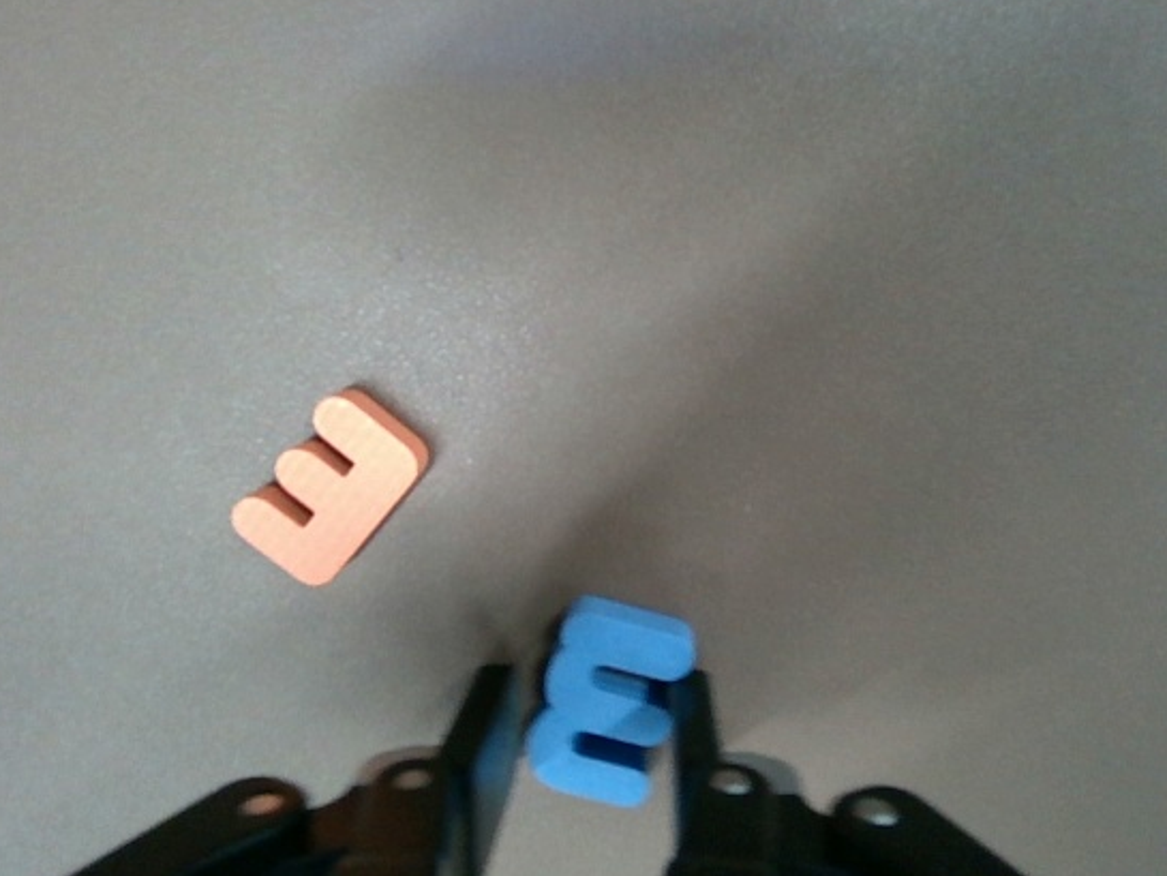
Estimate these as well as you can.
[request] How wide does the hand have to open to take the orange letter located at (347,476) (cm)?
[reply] 1.9 centimetres
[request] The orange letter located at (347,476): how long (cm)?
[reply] 3.3 centimetres
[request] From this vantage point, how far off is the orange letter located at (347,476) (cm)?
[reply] 14.1 centimetres
